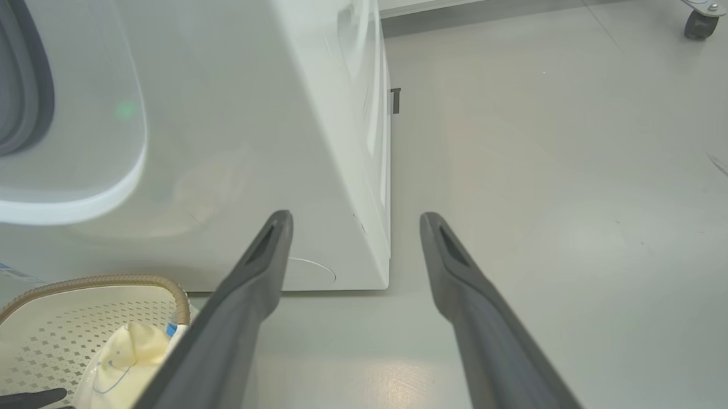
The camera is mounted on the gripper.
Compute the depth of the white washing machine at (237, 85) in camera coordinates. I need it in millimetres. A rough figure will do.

approx. 156 millimeters

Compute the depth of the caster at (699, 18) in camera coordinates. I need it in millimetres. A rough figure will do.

approx. 559 millimeters

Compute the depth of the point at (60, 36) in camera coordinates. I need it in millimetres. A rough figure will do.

approx. 152 millimeters

